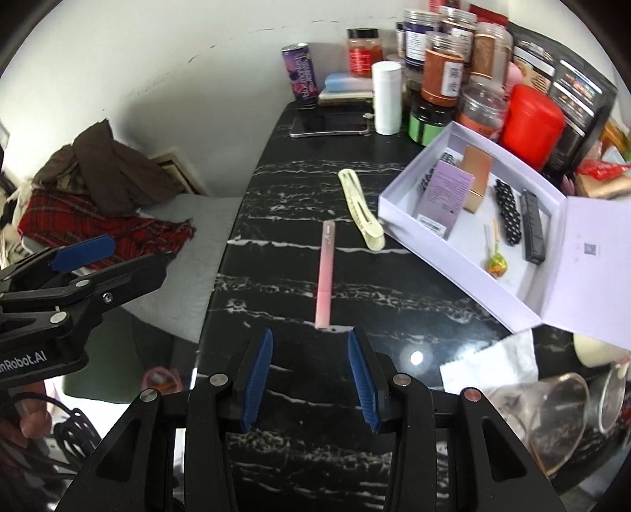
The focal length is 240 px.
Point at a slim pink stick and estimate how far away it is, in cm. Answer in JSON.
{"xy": [325, 272], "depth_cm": 27.5}
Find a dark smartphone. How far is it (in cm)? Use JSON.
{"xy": [329, 125], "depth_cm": 39.1}
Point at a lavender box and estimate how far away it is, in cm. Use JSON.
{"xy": [442, 252], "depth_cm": 22.4}
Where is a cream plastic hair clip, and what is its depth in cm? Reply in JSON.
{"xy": [359, 209], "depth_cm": 28.5}
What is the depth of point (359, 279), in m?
0.271
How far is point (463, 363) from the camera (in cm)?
20.8
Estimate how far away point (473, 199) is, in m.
0.249
